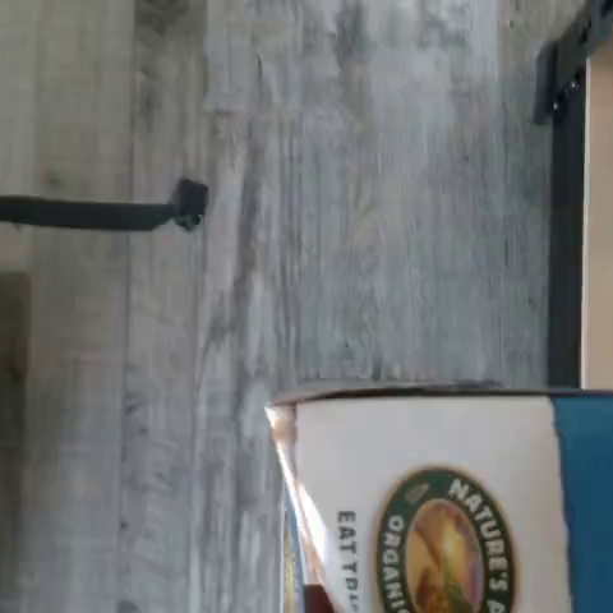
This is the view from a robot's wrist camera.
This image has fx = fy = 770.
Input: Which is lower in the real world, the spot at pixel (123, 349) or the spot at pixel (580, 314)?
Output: The spot at pixel (123, 349)
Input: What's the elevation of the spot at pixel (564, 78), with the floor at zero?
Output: About 2.2 inches
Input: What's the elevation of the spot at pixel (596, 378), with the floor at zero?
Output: About 3.0 inches
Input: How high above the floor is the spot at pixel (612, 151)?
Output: About 3.2 inches
